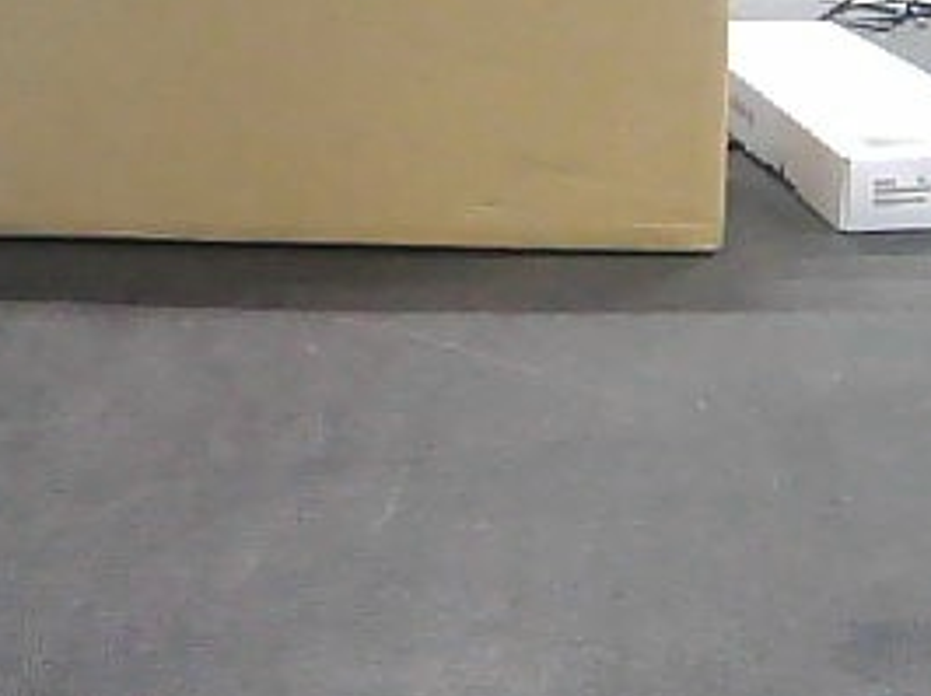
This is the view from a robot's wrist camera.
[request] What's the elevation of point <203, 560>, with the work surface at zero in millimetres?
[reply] It's 0 millimeters up.
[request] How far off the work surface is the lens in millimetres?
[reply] It's 248 millimeters up.
